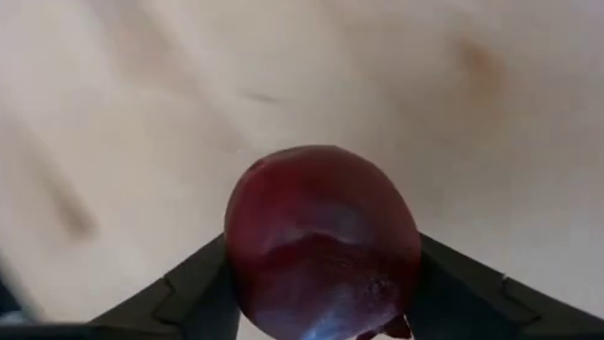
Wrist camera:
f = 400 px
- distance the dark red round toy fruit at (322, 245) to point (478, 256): 0.066 m
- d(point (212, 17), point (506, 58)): 0.088 m
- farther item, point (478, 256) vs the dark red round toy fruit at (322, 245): Point (478, 256)
